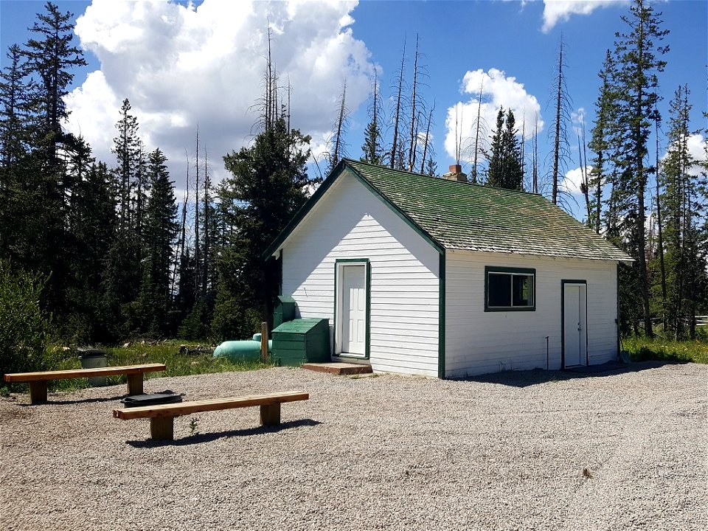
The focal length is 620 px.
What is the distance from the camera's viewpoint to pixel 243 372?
46.7 ft

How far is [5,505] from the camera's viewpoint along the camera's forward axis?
5.22 metres

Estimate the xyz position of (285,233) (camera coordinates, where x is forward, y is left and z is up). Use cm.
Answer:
(1703, 187, 88)

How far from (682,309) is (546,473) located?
26.8 m

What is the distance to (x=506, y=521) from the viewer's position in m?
5.01

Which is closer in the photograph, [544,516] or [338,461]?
[544,516]

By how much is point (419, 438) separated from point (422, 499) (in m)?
2.21

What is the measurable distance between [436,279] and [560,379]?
3498 millimetres

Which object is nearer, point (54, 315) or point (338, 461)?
point (338, 461)

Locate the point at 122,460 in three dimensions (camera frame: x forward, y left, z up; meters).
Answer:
(6.56, 2.44, -2.06)

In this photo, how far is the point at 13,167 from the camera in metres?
26.9

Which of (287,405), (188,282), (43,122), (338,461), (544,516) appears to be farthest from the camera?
(188,282)

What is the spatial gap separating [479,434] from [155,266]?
37.1 meters

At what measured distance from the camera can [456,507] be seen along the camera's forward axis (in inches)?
208

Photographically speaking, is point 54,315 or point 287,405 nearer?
point 287,405

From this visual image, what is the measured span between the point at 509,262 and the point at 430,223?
2279 millimetres

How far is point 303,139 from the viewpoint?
30.0m

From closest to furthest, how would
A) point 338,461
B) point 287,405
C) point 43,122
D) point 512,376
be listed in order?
point 338,461
point 287,405
point 512,376
point 43,122

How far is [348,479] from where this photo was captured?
19.5 ft

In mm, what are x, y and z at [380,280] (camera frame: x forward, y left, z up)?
(14461, -627, -352)

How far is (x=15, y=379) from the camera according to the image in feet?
30.9

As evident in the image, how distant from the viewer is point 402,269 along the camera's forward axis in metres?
14.0

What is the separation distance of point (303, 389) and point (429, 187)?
23.3 ft
